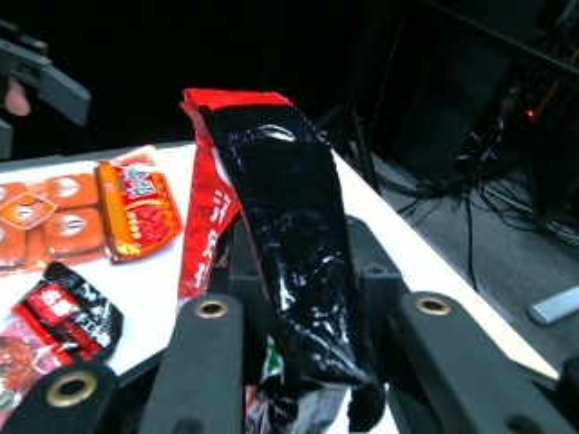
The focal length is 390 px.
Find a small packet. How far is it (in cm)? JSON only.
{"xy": [143, 219], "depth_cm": 47.7}
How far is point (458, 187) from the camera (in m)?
1.729
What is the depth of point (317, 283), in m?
0.077
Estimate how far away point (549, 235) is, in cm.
166.4
